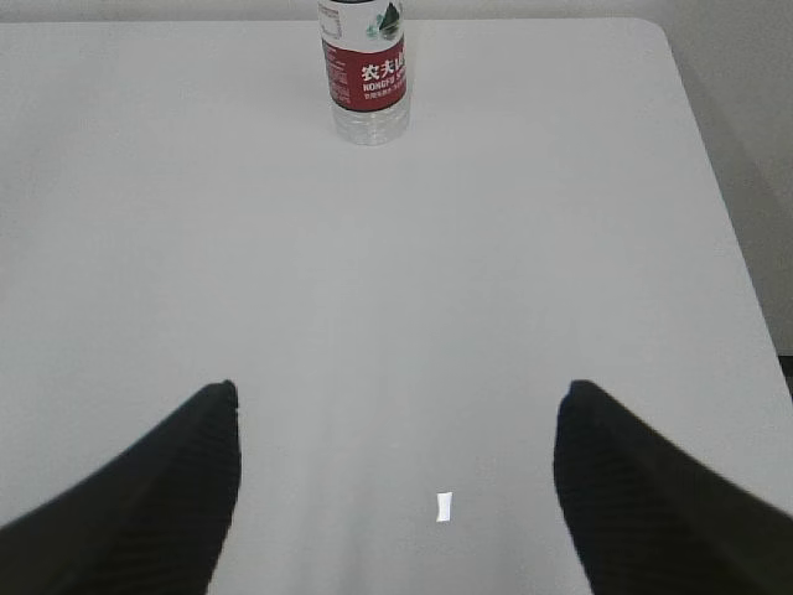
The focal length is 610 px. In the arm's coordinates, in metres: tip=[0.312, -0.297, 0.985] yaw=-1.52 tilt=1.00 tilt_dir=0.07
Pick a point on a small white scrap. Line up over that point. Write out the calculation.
Small white scrap: pixel (444, 498)
Going straight down, the gripper lands at: (404, 560)
Offset right in the picture ≈ 0.021 m
Offset up in the picture ≈ 0.029 m
Picture right, in the arm's axes = (cos(yaw), sin(yaw)) = (cos(-1.52), sin(-1.52)) = (0.051, -0.999)
Picture up, in the arm's axes = (-sin(yaw), cos(yaw)) = (0.999, 0.051)
Move = offset right × picture right + offset up × picture up = 0.021 × (0.051, -0.999) + 0.029 × (0.999, 0.051) = (0.030, -0.019) m
Target = tip + move = (0.312, -0.297) + (0.030, -0.019) = (0.342, -0.316) m
Length of the move = √(0.030² + (-0.019)²) = 0.036 m
Lined up before the move (within 0.02 m)? 0.036 ≥ 0.02, so no
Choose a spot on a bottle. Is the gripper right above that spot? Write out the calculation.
Bottle: pixel (362, 30)
Going straight down, the gripper lands at: (404, 560)
Offset right in the picture ≈ -0.019 m
Offset up in the picture ≈ 0.328 m
Picture right, in the arm's axes = (cos(yaw), sin(yaw)) = (cos(-1.52), sin(-1.52)) = (0.051, -0.999)
Picture up, in the arm's axes = (-sin(yaw), cos(yaw)) = (0.999, 0.051)
Move = offset right × picture right + offset up × picture up = -0.019 × (0.051, -0.999) + 0.328 × (0.999, 0.051) = (0.327, 0.036) m
Target = tip + move = (0.312, -0.297) + (0.327, 0.036) = (0.639, -0.261) m
Length of the move = √(0.327² + 0.036²) = 0.329 m
Lined up (within 0.02 m)? 0.329 ≥ 0.02, so no
